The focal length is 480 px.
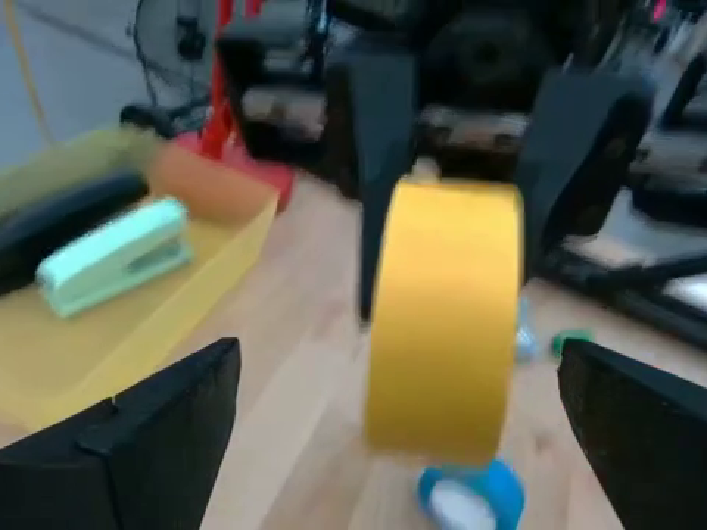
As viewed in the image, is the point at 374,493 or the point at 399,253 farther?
the point at 374,493

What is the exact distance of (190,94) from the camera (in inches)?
98.49

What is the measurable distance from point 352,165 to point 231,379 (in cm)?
9.3

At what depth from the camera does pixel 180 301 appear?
323 mm

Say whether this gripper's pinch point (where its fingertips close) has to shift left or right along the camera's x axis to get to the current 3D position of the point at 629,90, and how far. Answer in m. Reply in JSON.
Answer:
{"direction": "right", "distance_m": 0.064}

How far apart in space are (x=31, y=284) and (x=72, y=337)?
6.4 centimetres

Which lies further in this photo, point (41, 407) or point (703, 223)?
point (41, 407)

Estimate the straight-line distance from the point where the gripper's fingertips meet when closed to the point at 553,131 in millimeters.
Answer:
75

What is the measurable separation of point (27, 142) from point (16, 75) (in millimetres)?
668

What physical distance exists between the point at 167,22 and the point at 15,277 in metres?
2.355

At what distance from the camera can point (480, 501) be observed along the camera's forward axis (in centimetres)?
27.3

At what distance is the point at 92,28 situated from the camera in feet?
9.605

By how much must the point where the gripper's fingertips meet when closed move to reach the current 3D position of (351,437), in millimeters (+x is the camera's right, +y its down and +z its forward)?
(-11, 103, 229)

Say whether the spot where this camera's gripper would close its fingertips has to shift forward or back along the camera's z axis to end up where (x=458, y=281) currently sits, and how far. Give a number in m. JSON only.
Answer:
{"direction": "back", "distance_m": 0.023}

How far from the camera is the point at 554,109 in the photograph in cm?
13.2

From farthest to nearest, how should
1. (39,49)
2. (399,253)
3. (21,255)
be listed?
(39,49)
(21,255)
(399,253)

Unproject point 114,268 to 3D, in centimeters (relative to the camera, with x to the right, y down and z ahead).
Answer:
(-18.5, 0.3, 36.7)

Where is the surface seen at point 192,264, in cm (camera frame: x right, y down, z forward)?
(-14.6, -0.1, 42.9)

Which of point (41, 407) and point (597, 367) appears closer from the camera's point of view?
point (597, 367)

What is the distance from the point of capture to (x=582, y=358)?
95mm

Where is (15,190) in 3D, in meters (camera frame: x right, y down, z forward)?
(-0.269, -0.059, 0.375)

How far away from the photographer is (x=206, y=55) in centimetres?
233.3

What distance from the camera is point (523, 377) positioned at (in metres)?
0.425

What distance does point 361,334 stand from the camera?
1.365 ft

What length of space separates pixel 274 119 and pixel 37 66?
304.2 cm

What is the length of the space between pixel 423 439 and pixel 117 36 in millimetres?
3534

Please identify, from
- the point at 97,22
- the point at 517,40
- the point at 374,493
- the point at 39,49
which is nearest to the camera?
the point at 517,40
